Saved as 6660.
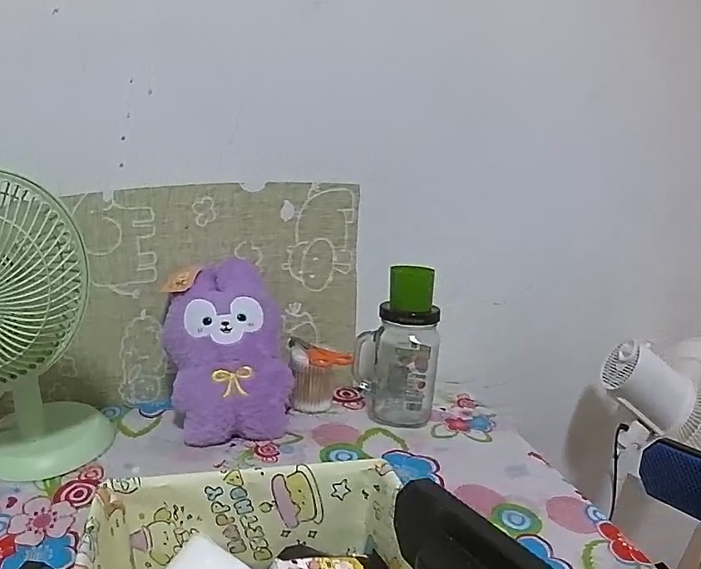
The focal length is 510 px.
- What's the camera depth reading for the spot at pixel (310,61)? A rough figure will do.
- around 0.64 meters
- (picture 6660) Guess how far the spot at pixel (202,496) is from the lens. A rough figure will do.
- around 0.30 meters
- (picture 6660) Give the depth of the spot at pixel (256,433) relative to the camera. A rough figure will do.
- around 0.54 meters
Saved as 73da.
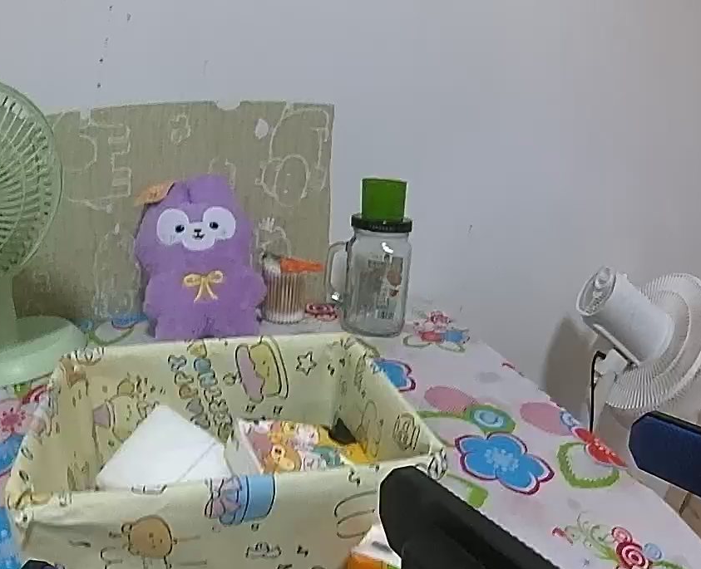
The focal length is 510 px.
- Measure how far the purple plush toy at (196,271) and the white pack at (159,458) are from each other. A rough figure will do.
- around 0.31 meters
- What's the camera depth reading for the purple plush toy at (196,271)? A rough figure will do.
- around 0.55 meters
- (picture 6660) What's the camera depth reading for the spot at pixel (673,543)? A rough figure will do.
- around 1.14 meters
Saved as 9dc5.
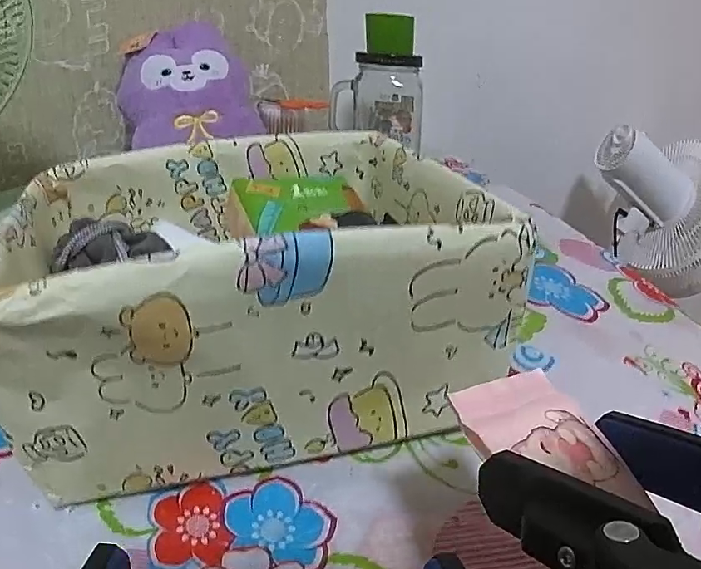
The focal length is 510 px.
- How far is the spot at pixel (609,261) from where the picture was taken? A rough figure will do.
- around 0.43 meters
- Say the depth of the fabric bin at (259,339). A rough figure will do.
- around 0.15 meters
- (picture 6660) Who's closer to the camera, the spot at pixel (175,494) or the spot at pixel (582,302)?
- the spot at pixel (175,494)
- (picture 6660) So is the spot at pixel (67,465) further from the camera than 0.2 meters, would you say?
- yes
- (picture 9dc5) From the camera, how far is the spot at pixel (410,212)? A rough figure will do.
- around 0.26 meters
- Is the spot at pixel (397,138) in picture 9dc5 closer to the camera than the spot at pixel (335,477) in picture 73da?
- no
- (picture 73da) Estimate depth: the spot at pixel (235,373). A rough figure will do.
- around 0.33 meters
